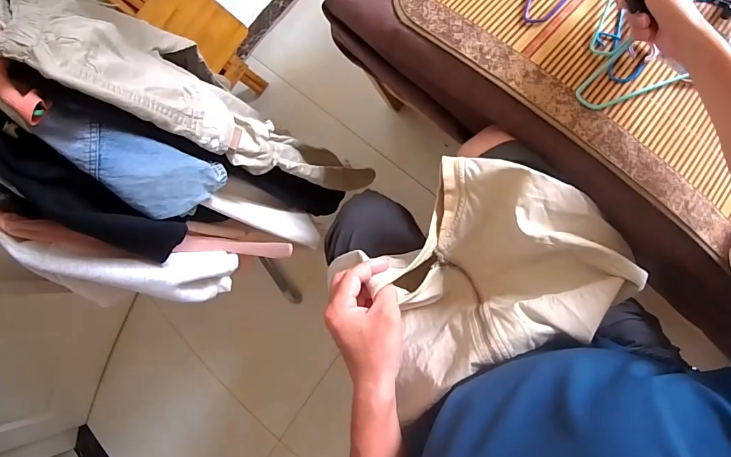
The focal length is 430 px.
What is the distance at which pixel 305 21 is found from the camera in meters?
1.154

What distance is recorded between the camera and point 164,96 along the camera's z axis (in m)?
0.401

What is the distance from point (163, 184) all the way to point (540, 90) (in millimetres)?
432

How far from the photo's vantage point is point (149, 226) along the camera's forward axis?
435mm

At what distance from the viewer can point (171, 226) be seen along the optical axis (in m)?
0.446

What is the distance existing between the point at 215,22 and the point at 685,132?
98.6cm

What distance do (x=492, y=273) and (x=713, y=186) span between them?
0.296 metres

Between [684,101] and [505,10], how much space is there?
0.844ft

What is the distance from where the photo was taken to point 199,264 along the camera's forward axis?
54.2 centimetres

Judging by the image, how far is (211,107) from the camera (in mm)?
453

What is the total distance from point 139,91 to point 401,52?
332 mm

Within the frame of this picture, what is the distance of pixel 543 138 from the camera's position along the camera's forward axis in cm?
48.0

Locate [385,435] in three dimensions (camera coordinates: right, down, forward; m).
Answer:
(0.011, 0.210, 0.405)

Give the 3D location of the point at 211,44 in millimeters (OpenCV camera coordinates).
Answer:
(-405, -440, 949)

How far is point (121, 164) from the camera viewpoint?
363mm

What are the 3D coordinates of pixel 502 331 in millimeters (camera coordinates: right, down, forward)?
(139, 108, 420)

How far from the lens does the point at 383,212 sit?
0.602m
